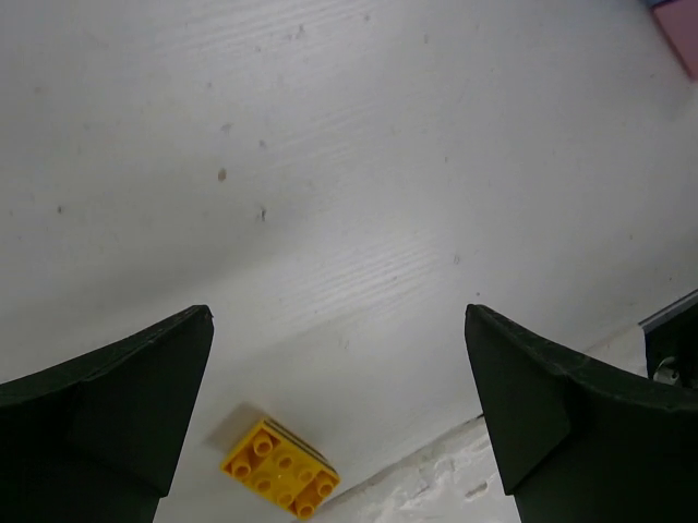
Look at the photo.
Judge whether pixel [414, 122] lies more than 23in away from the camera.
No
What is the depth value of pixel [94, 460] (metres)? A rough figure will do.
0.08
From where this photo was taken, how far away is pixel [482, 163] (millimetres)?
253
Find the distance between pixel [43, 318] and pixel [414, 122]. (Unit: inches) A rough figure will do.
8
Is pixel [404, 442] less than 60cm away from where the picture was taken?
Yes
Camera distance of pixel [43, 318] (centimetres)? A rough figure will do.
19
